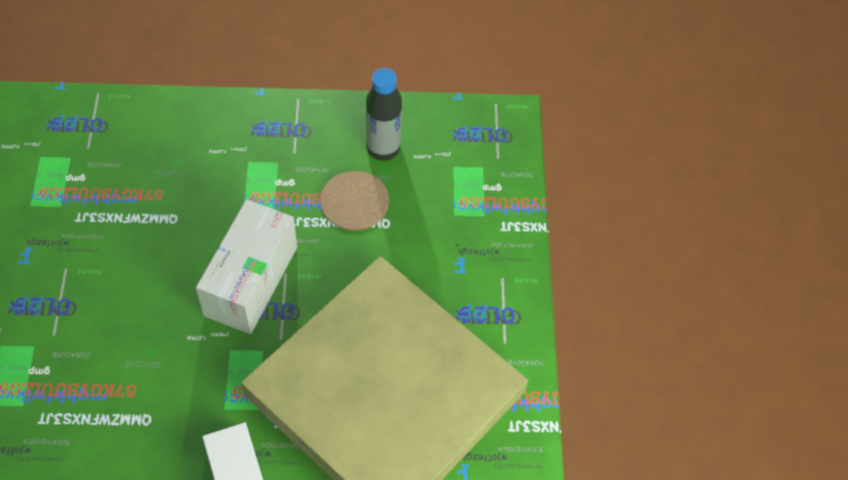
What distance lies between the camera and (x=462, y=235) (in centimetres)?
145.1

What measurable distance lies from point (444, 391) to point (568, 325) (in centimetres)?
107.0

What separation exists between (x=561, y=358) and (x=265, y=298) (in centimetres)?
104.8

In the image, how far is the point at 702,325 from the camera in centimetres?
234.4

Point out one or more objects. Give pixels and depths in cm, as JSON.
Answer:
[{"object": "bottle", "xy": [383, 116], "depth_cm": 141.8}]

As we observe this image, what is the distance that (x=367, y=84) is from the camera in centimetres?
262.4

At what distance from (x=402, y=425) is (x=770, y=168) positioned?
1557mm

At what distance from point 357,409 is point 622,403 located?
108.5cm

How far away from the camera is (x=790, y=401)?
89.20 inches

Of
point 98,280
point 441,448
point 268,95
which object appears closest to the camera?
point 441,448

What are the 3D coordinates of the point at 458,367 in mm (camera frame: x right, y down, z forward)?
(40, 149, 1313)

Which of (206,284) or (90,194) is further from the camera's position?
(90,194)

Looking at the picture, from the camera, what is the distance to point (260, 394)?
1.287m

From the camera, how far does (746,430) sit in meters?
2.231

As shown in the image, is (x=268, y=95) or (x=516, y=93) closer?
(x=268, y=95)

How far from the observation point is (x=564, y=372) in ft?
7.472

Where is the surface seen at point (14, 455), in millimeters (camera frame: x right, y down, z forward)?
(-467, 246, 1281)

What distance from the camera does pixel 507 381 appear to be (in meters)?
1.307
